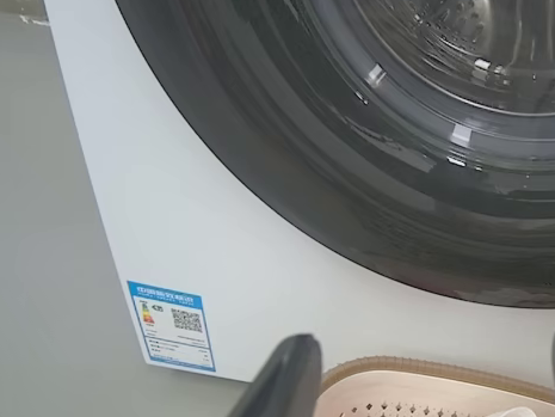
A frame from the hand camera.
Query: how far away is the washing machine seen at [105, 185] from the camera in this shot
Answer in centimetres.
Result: 51.5cm
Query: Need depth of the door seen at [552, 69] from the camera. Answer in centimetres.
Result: 37.4cm
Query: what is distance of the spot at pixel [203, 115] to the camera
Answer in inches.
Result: 16.0in
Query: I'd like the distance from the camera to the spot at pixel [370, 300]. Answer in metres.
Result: 0.490m
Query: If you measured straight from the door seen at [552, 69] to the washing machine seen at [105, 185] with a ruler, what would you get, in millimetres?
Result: 350mm
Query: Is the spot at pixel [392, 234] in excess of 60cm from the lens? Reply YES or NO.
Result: NO
